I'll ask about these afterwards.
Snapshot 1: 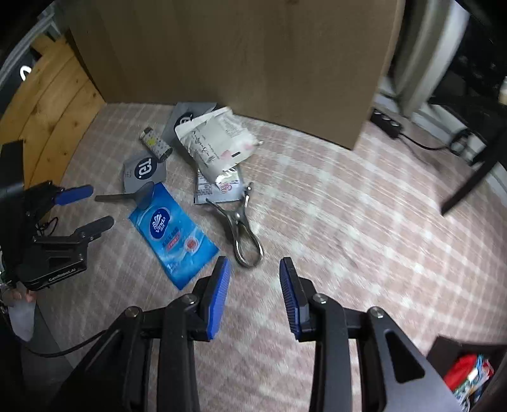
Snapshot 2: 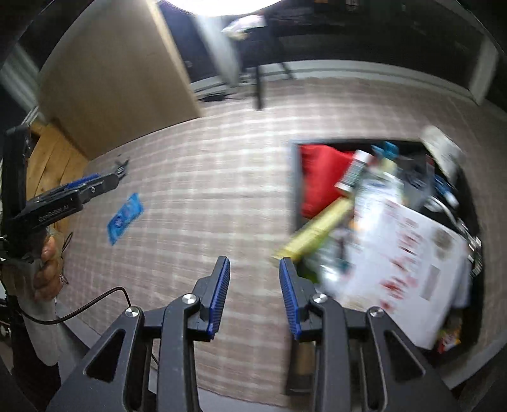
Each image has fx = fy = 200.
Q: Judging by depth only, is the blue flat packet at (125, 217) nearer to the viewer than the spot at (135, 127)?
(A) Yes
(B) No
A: A
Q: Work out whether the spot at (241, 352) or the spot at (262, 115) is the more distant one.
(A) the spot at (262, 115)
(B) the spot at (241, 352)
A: A
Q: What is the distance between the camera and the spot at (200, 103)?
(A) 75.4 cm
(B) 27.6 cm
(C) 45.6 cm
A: C
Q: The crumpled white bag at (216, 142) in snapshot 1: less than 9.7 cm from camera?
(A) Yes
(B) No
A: B
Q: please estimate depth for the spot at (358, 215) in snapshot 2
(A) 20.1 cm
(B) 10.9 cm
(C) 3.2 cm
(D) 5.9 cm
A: A
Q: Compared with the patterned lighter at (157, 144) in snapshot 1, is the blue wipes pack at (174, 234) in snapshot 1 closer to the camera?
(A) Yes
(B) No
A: A
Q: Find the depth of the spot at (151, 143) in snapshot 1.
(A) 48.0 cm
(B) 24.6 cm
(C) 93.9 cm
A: B
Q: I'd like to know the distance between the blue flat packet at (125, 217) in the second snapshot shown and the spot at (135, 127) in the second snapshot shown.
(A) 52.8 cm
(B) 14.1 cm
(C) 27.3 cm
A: C
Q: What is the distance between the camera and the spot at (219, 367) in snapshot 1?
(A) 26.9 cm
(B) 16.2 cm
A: B
